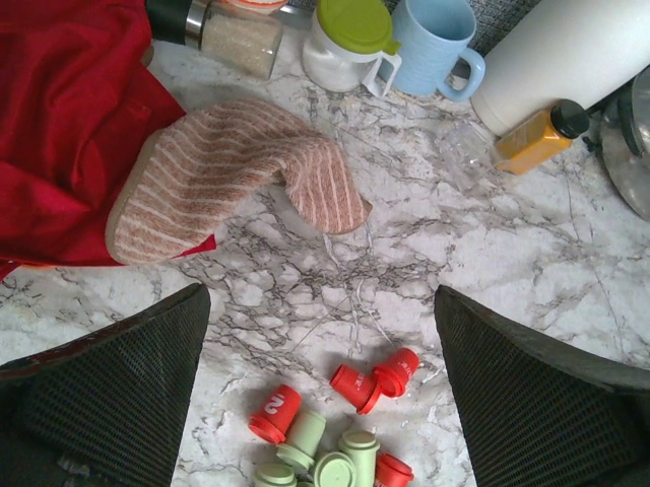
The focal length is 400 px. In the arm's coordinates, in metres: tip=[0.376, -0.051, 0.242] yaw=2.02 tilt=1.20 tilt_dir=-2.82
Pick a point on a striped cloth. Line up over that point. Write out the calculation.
Striped cloth: pixel (201, 164)
Spot straight below the gripper: (237, 337)
Error right in the picture ≈ -0.047 m
Error up in the picture ≈ 0.142 m
Picture right, in the arm's axes = (cos(yaw), sin(yaw)) = (cos(2.02), sin(2.02)) = (-0.434, 0.901)
Picture up, in the arm's axes = (-sin(yaw), cos(yaw)) = (-0.901, -0.434)
Move = error right × picture right + error up × picture up = -0.047 × (-0.434, 0.901) + 0.142 × (-0.901, -0.434) = (-0.108, -0.104) m
Goal = tip + move = (0.376, -0.051) + (-0.108, -0.104) = (0.268, -0.155) m
Length of the move = √((-0.108)² + (-0.104)²) = 0.150 m
Lined up before the move (within 0.02 m)? 0.150 ≥ 0.02, so no
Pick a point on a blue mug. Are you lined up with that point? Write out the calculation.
Blue mug: pixel (434, 30)
Spot straight below the gripper: (237, 337)
Error right in the picture ≈ 0.197 m
Error up in the picture ≈ 0.353 m
Picture right, in the arm's axes = (cos(yaw), sin(yaw)) = (cos(2.02), sin(2.02)) = (-0.434, 0.901)
Picture up, in the arm's axes = (-sin(yaw), cos(yaw)) = (-0.901, -0.434)
Move = error right × picture right + error up × picture up = 0.197 × (-0.434, 0.901) + 0.353 × (-0.901, -0.434) = (-0.404, 0.024) m
Goal = tip + move = (0.376, -0.051) + (-0.404, 0.024) = (-0.028, -0.027) m
Length of the move = √((-0.404)² + 0.024²) = 0.405 m
Lined up (within 0.02 m)? 0.405 ≥ 0.02, so no
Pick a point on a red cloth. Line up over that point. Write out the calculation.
Red cloth: pixel (82, 106)
Spot straight below the gripper: (237, 337)
Error right in the picture ≈ -0.144 m
Error up in the picture ≈ 0.177 m
Picture right, in the arm's axes = (cos(yaw), sin(yaw)) = (cos(2.02), sin(2.02)) = (-0.434, 0.901)
Picture up, in the arm's axes = (-sin(yaw), cos(yaw)) = (-0.901, -0.434)
Move = error right × picture right + error up × picture up = -0.144 × (-0.434, 0.901) + 0.177 × (-0.901, -0.434) = (-0.097, -0.207) m
Goal = tip + move = (0.376, -0.051) + (-0.097, -0.207) = (0.279, -0.258) m
Length of the move = √((-0.097)² + (-0.207)²) = 0.229 m
Lined up before the move (within 0.02 m)? 0.229 ≥ 0.02, so no
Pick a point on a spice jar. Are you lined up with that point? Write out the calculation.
Spice jar: pixel (549, 132)
Spot straight below the gripper: (237, 337)
Error right in the picture ≈ 0.325 m
Error up in the picture ≈ 0.230 m
Picture right, in the arm's axes = (cos(yaw), sin(yaw)) = (cos(2.02), sin(2.02)) = (-0.434, 0.901)
Picture up, in the arm's axes = (-sin(yaw), cos(yaw)) = (-0.901, -0.434)
Move = error right × picture right + error up × picture up = 0.325 × (-0.434, 0.901) + 0.230 × (-0.901, -0.434) = (-0.348, 0.193) m
Goal = tip + move = (0.376, -0.051) + (-0.348, 0.193) = (0.028, 0.142) m
Length of the move = √((-0.348)² + 0.193²) = 0.398 m
Lined up (within 0.02 m)? 0.398 ≥ 0.02, so no
